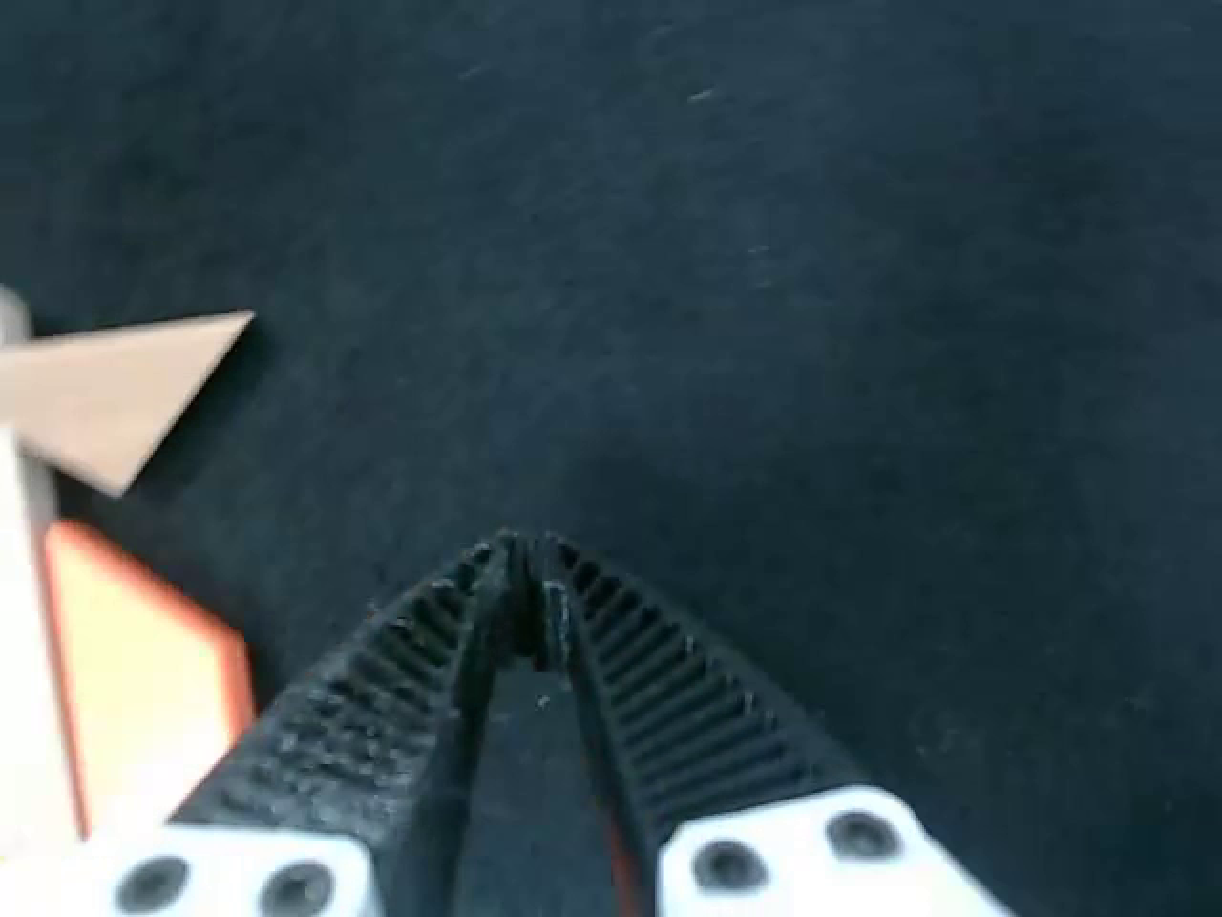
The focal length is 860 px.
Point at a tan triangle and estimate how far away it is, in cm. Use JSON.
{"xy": [115, 392], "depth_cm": 14.8}
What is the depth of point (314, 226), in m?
0.156
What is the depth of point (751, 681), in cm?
9.9
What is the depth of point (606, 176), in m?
0.160
